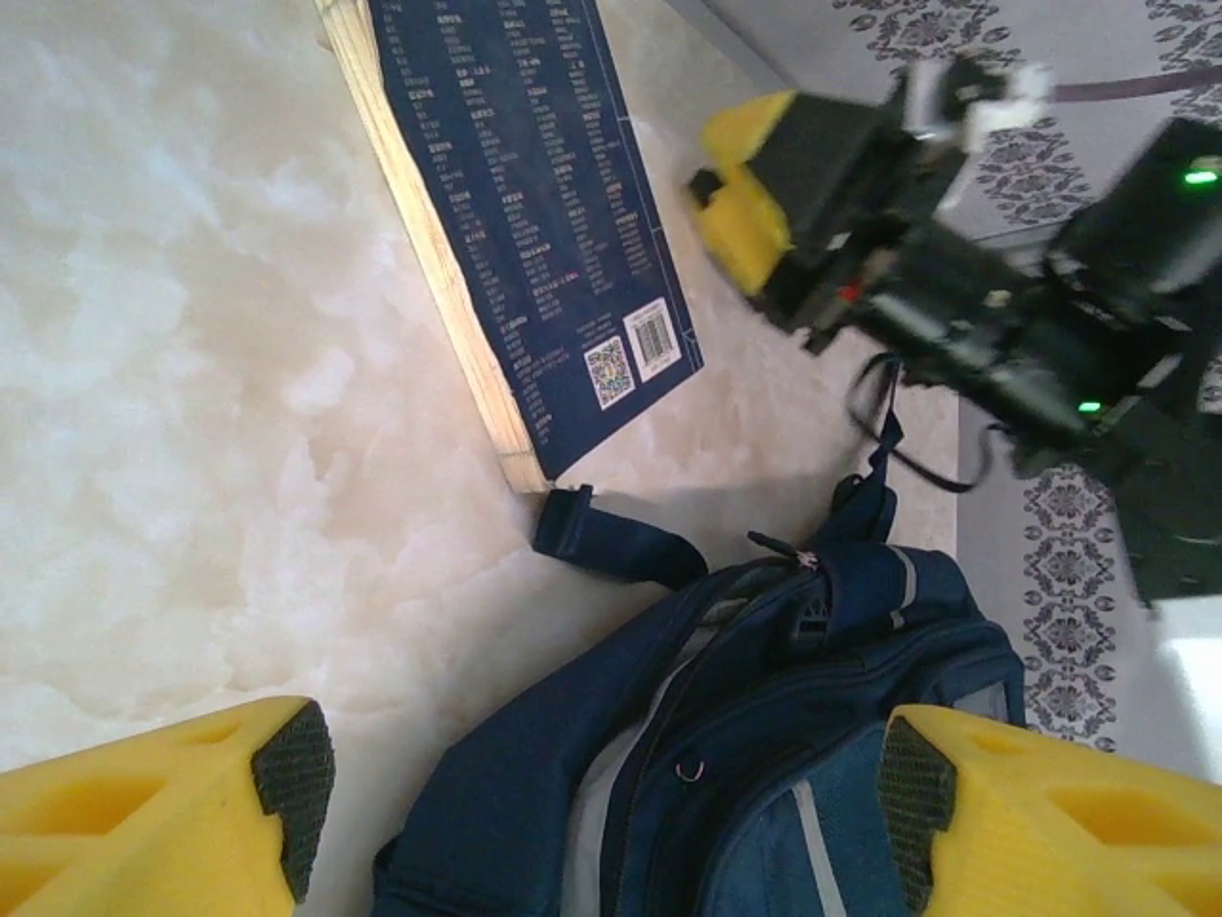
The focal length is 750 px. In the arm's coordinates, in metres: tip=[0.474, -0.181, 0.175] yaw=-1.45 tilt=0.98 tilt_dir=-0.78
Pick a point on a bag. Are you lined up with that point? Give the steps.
Bag: at (690, 772)
Spot straight below the gripper: (152, 628)
Error right in the image ~ 0.157 m
Error up in the image ~ -0.059 m
Image right, in the arm's axes = (cos(yaw), sin(yaw)) = (cos(-1.45), sin(-1.45)) = (0.121, -0.993)
Image up, in the arm's axes = (-sin(yaw), cos(yaw)) = (0.993, 0.121)
Move = error right * image right + error up * image up = 0.157 * (0.121, -0.993) + (-0.059) * (0.993, 0.121) = (-0.040, -0.163) m
Goal = tip + move = (0.474, -0.181) + (-0.040, -0.163) = (0.434, -0.344) m
Length of the move = sqrt((-0.040)**2 + (-0.163)**2) = 0.168 m
Lined up (within 0.02 m)? 0.168 >= 0.02, so no
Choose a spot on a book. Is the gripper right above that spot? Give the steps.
Book: at (489, 100)
Spot straight below the gripper: (152, 628)
Error right in the image ~ 0.091 m
Error up in the image ~ 0.179 m
Image right, in the arm's axes = (cos(yaw), sin(yaw)) = (cos(-1.45), sin(-1.45)) = (0.121, -0.993)
Image up, in the arm's axes = (-sin(yaw), cos(yaw)) = (0.993, 0.121)
Move = error right * image right + error up * image up = 0.091 * (0.121, -0.993) + 0.179 * (0.993, 0.121) = (0.189, -0.069) m
Goal = tip + move = (0.474, -0.181) + (0.189, -0.069) = (0.663, -0.250) m
Length of the move = sqrt(0.189**2 + (-0.069)**2) = 0.201 m
Lined up (within 0.02 m)? 0.201 >= 0.02, so no
